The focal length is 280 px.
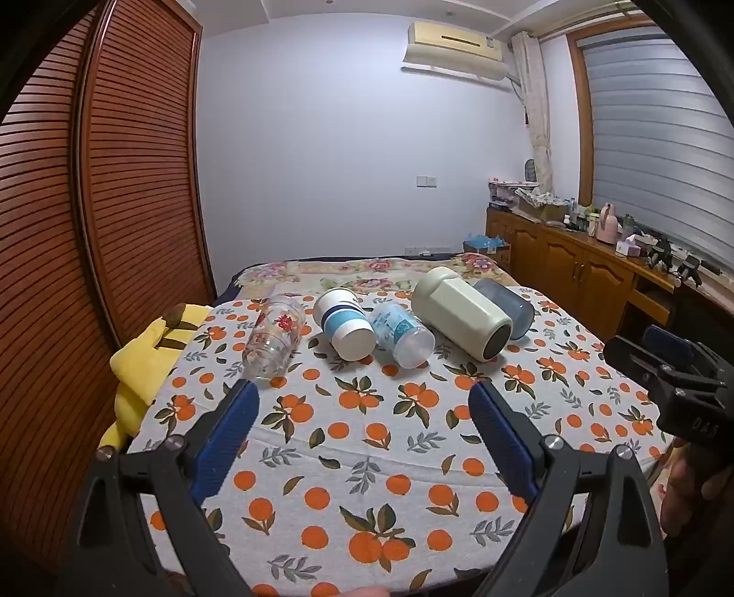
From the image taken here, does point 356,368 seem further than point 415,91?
No

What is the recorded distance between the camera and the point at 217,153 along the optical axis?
5.818 feet

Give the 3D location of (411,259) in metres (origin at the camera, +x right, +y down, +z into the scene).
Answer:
(0.266, -0.263, 1.600)

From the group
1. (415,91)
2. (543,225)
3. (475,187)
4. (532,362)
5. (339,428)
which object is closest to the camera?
(339,428)

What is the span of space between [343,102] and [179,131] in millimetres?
1385

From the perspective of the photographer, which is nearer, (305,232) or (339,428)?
(339,428)

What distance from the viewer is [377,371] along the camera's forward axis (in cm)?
33.7

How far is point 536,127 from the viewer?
1.642 m

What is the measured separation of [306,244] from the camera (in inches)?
87.86

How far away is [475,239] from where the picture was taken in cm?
207.2

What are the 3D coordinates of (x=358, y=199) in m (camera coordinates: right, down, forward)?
(-0.052, -0.843, 2.133)

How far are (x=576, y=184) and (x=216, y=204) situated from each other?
2.847m

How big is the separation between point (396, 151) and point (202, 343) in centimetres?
212.0

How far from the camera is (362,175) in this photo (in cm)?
205.0

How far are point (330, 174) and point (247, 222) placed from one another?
765 millimetres

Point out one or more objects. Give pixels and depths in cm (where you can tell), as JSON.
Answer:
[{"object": "yellow plush toy", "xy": [147, 363], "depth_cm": 42.5}, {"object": "orange-print cloth", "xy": [367, 450], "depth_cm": 23.5}, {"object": "big cream cup", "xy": [461, 319], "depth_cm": 33.9}, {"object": "blue-grey tumbler", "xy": [507, 310]}, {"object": "slatted wardrobe", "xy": [91, 206]}]

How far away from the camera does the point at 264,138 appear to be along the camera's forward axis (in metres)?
1.799

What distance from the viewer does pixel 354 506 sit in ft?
0.597
